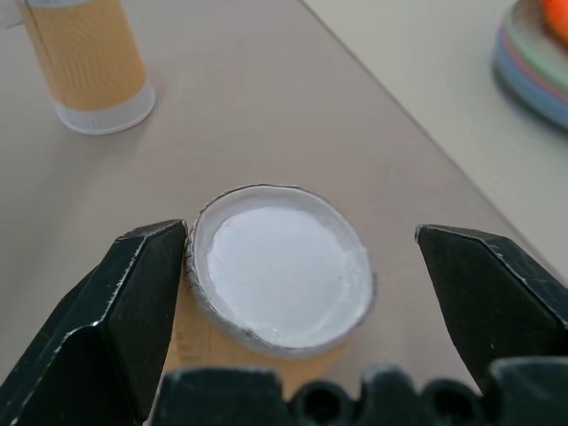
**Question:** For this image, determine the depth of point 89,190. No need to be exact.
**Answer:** It's 22 cm away.

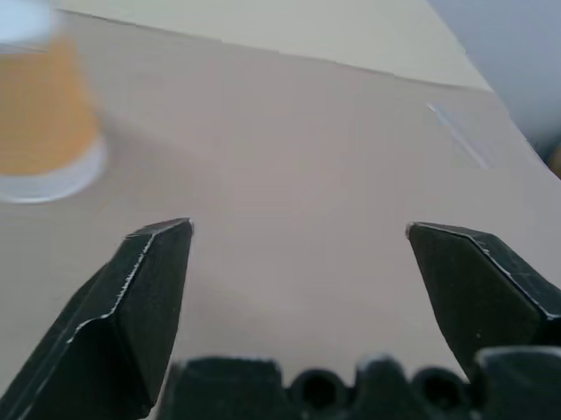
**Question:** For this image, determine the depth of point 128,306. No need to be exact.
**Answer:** It's 6 cm away.

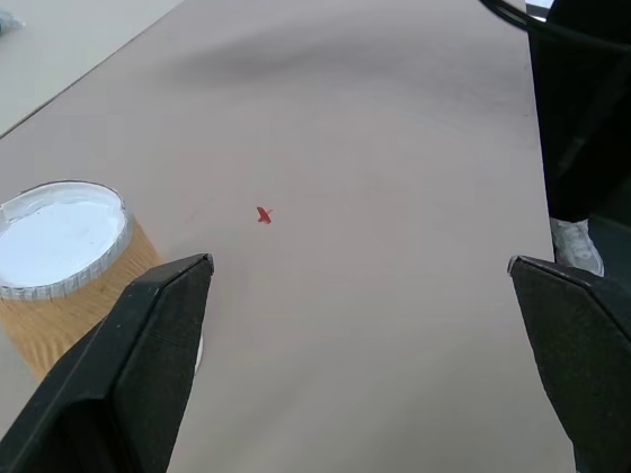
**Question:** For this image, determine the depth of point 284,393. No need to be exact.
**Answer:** It's 19 cm away.

